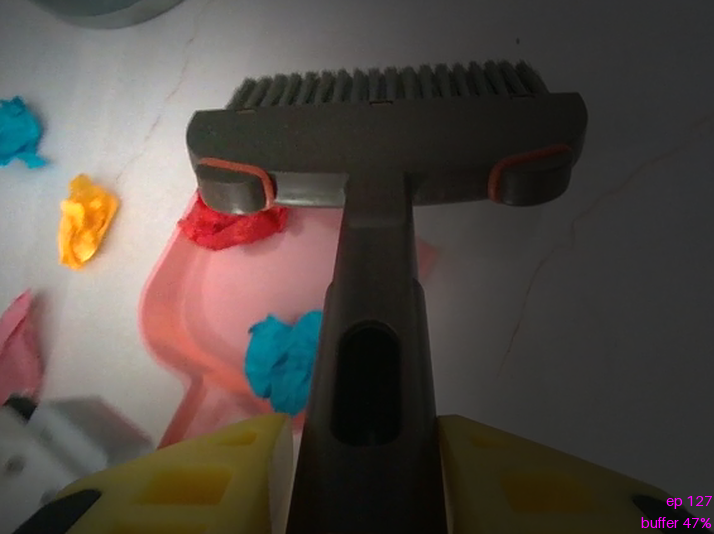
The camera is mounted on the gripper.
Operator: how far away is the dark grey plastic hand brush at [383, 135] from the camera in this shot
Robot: around 16.2 centimetres
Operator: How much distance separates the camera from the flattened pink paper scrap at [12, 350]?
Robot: around 31.8 centimetres
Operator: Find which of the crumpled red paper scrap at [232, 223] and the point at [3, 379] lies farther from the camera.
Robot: the point at [3, 379]
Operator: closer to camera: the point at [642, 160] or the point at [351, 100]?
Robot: the point at [351, 100]
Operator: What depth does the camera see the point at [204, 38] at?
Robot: around 31.7 centimetres
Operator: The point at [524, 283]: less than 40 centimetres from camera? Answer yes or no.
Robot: yes
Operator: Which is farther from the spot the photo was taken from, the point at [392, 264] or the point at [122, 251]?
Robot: the point at [122, 251]
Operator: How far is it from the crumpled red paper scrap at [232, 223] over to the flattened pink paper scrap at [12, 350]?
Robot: around 17.9 centimetres
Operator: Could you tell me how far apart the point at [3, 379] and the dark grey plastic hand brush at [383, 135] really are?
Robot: around 30.1 centimetres
